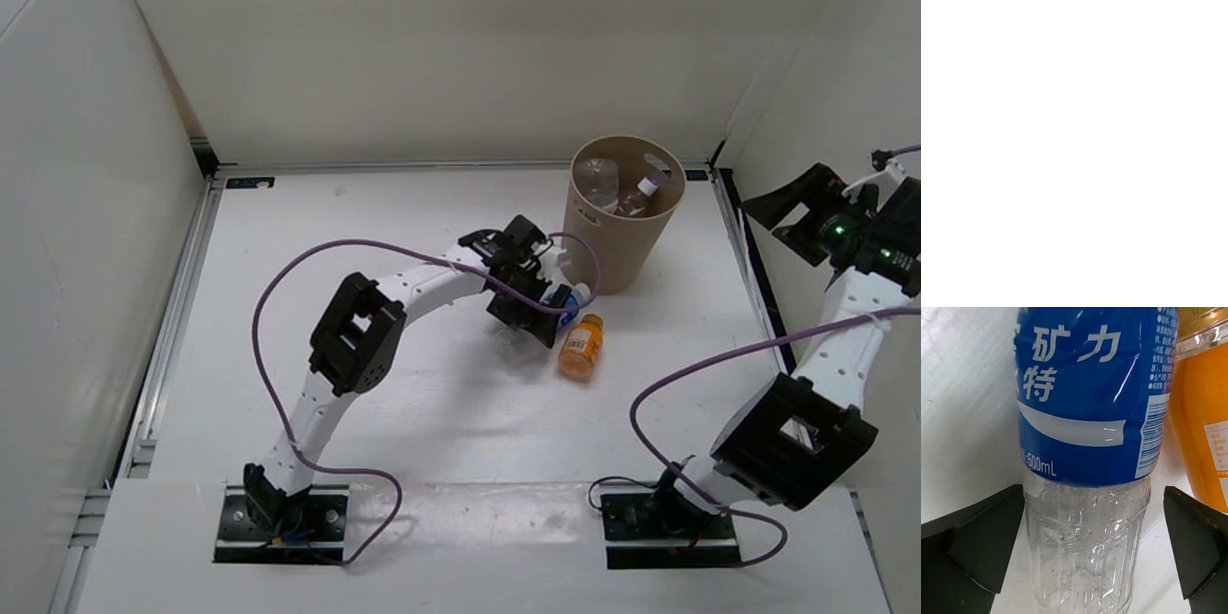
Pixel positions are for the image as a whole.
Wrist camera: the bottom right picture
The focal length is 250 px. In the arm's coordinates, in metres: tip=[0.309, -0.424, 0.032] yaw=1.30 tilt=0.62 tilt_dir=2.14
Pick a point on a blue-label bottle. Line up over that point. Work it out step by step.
Blue-label bottle: pixel (1094, 391)
Spot straight below the gripper: (1081, 477)
Error right in the image ~ -0.015 m (as if seen from straight overhead; perspective puts the point's pixel right of the landing spot)
Error up in the image ~ 0.065 m
Image right, in the arm's axes = (cos(yaw), sin(yaw)) = (cos(1.30), sin(1.30)) = (0.267, 0.964)
Image up, in the arm's axes = (-sin(yaw), cos(yaw)) = (-0.964, 0.267)
Move = error right * image right + error up * image up = -0.015 * (0.267, 0.964) + 0.065 * (-0.964, 0.267) = (-0.067, 0.003) m
New position = tip + move = (0.309, -0.424) + (-0.067, 0.003) = (0.242, -0.421) m
Length of the move = sqrt((-0.067)**2 + 0.003**2) = 0.067 m
Lined up before moving (within 0.02 m)? 0.067 >= 0.02, so no
